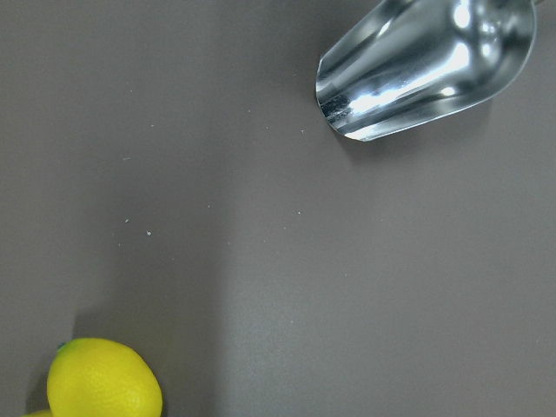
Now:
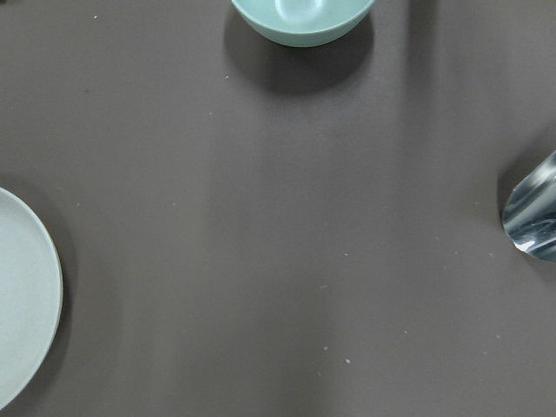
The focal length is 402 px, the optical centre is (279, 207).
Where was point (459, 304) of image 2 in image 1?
[264, 180]
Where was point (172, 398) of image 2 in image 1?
out of view
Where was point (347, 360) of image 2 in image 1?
[148, 233]
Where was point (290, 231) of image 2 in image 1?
[91, 96]
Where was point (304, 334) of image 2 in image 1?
[105, 205]
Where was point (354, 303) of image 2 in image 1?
[157, 176]
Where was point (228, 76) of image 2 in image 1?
out of view
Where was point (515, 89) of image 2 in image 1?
out of view
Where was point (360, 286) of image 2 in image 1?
[164, 158]
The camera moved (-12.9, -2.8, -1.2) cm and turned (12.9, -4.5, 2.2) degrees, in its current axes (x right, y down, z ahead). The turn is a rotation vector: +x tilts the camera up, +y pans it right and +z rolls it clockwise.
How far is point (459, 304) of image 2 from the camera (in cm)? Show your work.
In image 1: (264, 180)
Lens distortion: small
Corrected for the turn = (264, 180) rotated by (-12.9, 4.5, -2.2) degrees = (296, 271)
Disparity in x = 296 − 459 = -163 px
Pixels from centre = 296 − 279 = 17 px
Depth = (focal length × move right − pixels from centre × move ahead) / disparity = (402 × (-12.9) − 17 × (-1.2)) / (-163) = (-5185.8 − (-20.4)) / (-163) = -5165.4 / (-163) = 31.7 cm
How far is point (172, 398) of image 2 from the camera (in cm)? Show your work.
In image 1: out of view, so can't triangulate
Depth by eye ≈ 32.4 cm
